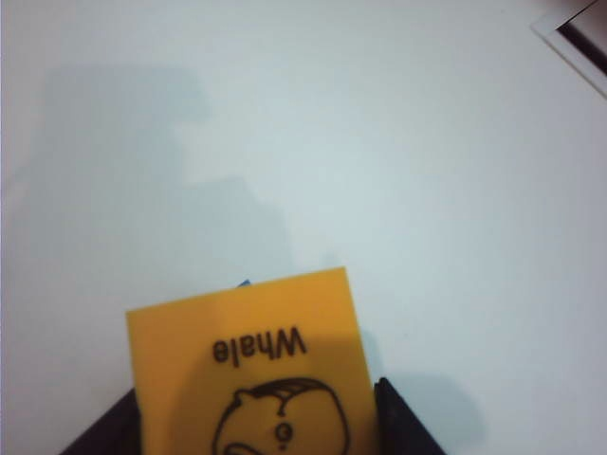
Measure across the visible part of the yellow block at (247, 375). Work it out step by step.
Actual size: about 4.9 cm
Opposite edges: (136, 390), (365, 360)
Size in pixels = sqrt((365 - 136)^2 + (390 - 360)^2) = 231 px
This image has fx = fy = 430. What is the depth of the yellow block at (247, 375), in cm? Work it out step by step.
Distance from the camera = focal length * actual size / size in pixels = 430 * 4.9 / 231 = 9.1 cm
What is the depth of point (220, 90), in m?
0.248
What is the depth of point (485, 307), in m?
0.225
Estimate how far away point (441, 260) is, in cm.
23.1
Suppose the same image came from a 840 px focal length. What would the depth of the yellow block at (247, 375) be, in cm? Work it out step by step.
Distance from the camera = focal length * actual size / size in pixels = 840 * 4.9 / 231 = 17.8 cm
